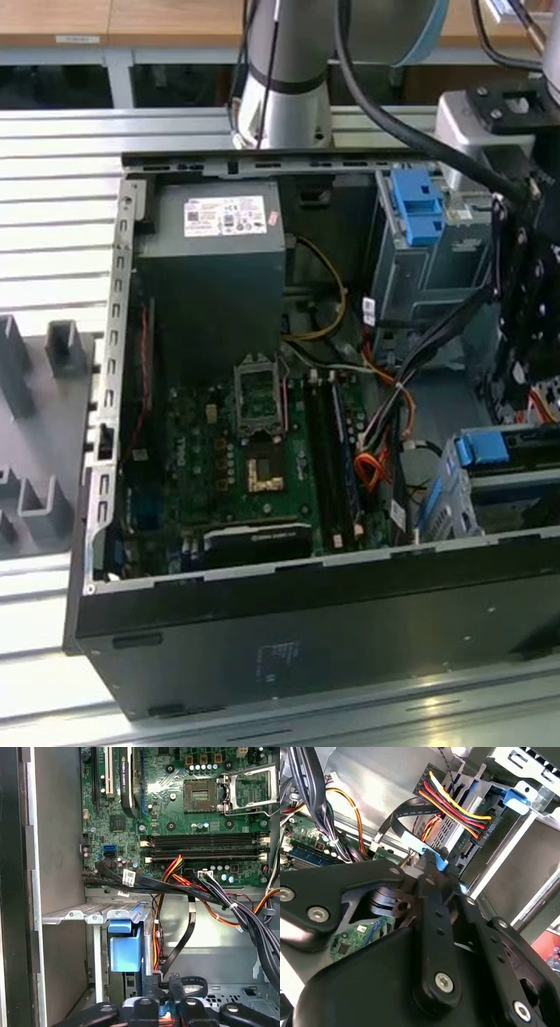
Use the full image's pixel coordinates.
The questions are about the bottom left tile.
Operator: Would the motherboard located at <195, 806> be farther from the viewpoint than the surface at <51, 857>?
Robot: Yes
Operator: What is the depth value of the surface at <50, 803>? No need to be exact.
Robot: Around 23 cm
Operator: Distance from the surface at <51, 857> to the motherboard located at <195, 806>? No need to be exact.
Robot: Around 19 cm
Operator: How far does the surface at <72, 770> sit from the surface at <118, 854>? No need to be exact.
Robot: Around 12 cm
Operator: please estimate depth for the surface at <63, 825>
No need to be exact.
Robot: Around 26 cm
